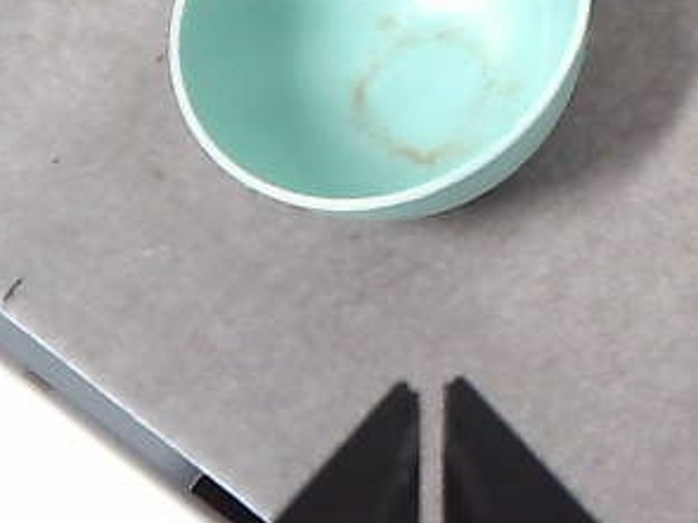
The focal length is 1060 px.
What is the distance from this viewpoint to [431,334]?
310 millimetres

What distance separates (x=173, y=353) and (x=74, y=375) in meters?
0.036

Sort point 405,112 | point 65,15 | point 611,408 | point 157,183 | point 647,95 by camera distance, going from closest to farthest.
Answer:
point 611,408
point 647,95
point 405,112
point 157,183
point 65,15

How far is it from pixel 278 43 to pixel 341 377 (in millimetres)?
104

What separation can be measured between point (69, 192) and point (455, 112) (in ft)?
0.445

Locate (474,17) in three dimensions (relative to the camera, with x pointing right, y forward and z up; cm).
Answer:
(4.0, 33.3, 7.8)

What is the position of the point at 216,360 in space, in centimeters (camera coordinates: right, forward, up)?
(-4.0, 33.1, -3.0)

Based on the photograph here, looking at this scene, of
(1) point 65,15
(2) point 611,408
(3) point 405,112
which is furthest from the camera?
(1) point 65,15

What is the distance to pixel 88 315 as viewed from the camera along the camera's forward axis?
35.1 cm

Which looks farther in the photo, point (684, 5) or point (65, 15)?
point (65, 15)

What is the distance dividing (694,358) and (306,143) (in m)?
0.128

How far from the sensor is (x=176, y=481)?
33.1 centimetres

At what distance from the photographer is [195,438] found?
0.326 metres

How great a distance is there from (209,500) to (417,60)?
0.486 feet

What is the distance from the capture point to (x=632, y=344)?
11.37 inches

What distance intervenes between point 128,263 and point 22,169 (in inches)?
2.32

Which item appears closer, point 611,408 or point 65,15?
point 611,408

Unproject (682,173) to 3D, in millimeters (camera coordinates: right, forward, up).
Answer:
(95, 297, 25)

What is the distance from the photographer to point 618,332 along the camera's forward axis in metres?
0.291

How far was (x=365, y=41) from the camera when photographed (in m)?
0.342

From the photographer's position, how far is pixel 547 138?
31.5 centimetres

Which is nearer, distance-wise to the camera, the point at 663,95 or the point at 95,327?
the point at 663,95

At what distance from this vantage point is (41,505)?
1.113 ft
